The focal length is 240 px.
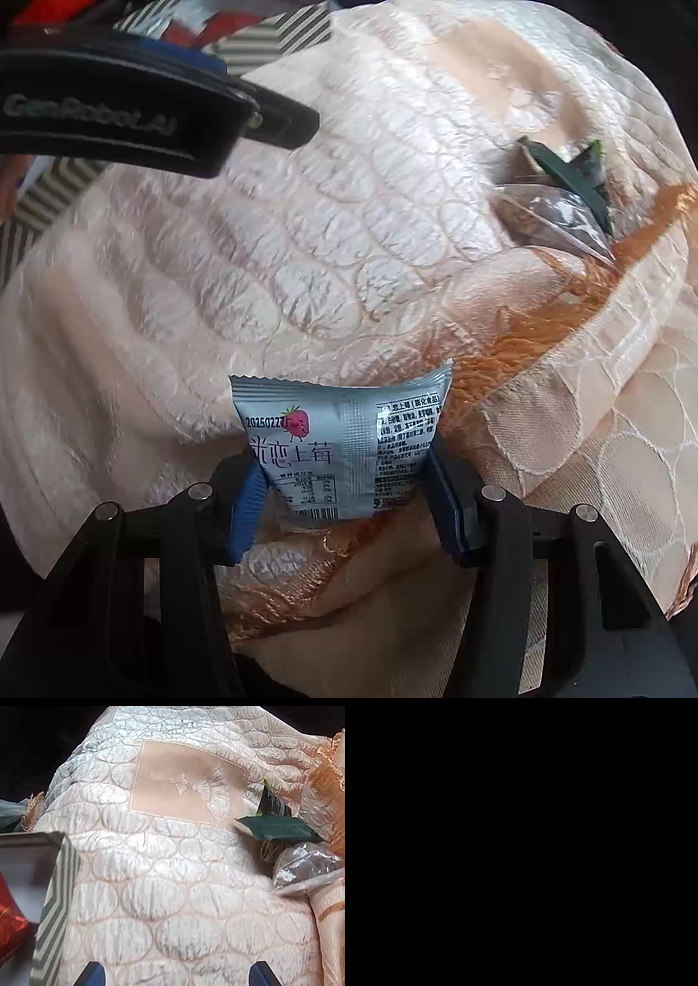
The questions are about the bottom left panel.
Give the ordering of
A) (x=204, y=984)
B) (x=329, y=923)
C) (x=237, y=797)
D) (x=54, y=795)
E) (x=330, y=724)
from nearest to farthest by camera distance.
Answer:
(x=204, y=984), (x=329, y=923), (x=54, y=795), (x=237, y=797), (x=330, y=724)

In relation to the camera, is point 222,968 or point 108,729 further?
point 108,729

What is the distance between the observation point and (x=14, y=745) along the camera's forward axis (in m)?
0.427

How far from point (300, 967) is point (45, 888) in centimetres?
20.1

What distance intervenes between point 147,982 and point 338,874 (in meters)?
0.187

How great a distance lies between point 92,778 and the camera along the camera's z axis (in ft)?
0.728

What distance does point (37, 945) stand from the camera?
0.104 m

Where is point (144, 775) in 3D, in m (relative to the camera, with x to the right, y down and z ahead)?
(-0.028, -0.073, 0.242)

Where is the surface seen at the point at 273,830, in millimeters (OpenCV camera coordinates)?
(98, -18, 225)

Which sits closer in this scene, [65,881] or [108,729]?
[65,881]

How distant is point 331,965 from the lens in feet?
0.435

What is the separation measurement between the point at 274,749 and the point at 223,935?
0.973 ft

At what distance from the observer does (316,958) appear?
15.4 centimetres

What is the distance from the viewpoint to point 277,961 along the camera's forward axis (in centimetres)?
14.8

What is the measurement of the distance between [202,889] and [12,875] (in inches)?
5.98

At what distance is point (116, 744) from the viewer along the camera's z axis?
253mm

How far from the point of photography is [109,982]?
126mm

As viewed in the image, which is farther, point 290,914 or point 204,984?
point 290,914

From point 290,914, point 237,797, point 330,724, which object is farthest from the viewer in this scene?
point 330,724

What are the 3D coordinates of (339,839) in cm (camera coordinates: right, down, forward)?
(16.7, -1.6, 20.5)

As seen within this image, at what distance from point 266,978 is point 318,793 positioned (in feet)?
0.839

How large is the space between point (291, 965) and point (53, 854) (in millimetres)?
194

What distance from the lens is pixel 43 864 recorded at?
0.552 feet
